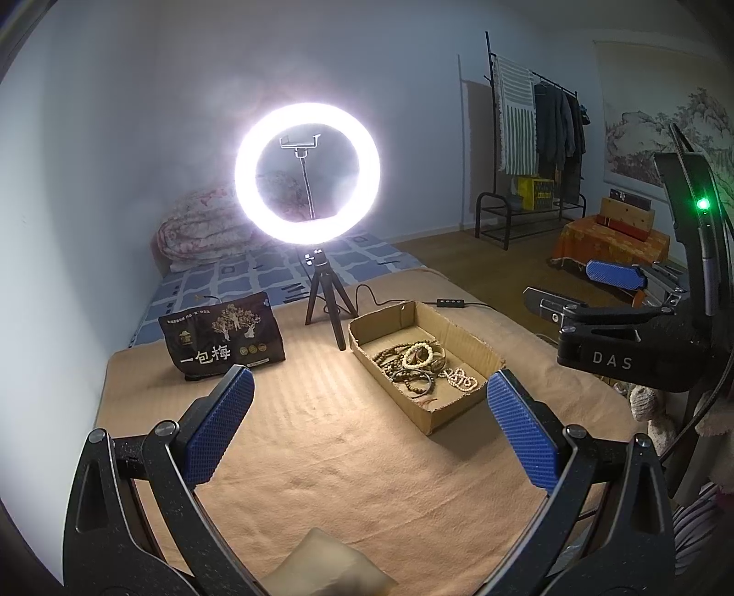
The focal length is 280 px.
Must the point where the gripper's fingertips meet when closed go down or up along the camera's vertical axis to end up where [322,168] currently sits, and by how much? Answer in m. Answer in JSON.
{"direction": "up", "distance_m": 0.256}

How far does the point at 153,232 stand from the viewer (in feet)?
3.179

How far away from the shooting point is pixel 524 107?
161.2cm

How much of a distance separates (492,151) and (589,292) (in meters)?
1.538

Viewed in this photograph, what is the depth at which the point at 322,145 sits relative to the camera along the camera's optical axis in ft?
1.518

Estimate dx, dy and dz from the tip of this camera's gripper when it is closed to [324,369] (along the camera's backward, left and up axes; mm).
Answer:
(-384, 83, -117)

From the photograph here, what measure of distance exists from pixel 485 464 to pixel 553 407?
0.165 m

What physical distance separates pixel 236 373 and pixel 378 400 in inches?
14.84

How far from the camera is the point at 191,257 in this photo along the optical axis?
106.6 centimetres

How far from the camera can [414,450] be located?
35.0 centimetres

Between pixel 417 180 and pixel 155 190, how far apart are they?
1730mm

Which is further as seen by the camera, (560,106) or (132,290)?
(560,106)

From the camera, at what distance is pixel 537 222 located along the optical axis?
96.88 inches

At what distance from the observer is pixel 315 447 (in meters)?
0.361

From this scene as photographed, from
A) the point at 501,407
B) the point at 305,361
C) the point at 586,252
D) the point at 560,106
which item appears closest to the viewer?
the point at 501,407

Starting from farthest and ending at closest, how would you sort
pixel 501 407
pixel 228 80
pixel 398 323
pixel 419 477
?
pixel 228 80
pixel 398 323
pixel 419 477
pixel 501 407

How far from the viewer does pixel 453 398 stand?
0.418 m

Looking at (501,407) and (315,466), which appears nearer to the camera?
(501,407)

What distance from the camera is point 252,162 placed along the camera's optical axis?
0.424m

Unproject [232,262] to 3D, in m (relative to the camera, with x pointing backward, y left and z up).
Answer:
(-1.114, 0.584, 0.114)

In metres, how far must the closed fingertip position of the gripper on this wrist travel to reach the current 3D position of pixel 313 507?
0.291

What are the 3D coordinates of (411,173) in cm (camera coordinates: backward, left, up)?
(-193.5, -31.5, 84.5)

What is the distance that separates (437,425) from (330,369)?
0.762 feet

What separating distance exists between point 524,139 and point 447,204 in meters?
0.858

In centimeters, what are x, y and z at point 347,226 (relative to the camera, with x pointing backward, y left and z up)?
(-52.6, 3.9, 12.0)

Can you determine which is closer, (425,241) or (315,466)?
(315,466)

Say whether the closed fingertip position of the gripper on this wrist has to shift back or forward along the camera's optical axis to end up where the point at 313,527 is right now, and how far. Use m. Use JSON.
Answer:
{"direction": "forward", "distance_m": 0.119}
